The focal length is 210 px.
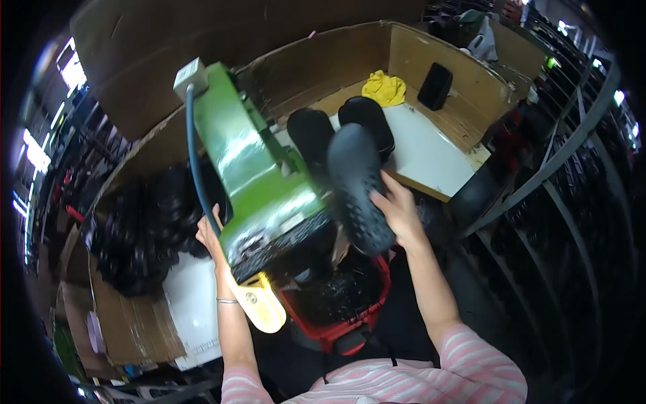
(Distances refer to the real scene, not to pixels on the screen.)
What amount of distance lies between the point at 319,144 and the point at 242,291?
462mm

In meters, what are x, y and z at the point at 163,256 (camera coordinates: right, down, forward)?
(-0.455, 0.153, 0.406)

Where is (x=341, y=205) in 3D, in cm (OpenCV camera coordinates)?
(1.8, 1.1, 39.2)

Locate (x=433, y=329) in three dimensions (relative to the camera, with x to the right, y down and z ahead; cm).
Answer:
(20.6, 26.4, 32.4)

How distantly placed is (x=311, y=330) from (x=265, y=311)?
0.88 m

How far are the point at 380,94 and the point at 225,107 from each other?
23.40 inches

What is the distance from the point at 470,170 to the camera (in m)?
0.50

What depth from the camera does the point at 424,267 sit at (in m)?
0.32

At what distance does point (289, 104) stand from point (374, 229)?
1.703ft

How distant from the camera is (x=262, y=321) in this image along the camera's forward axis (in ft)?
0.55

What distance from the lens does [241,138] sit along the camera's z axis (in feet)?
0.59

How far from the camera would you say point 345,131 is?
0.40 m

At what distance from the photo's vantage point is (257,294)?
171 mm

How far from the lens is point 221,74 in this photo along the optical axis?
0.693 ft

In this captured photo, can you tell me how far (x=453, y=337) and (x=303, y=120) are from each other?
2.103ft

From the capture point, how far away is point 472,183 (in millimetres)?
1250

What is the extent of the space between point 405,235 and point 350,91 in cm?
58.1

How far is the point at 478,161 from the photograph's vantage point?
51.2 cm
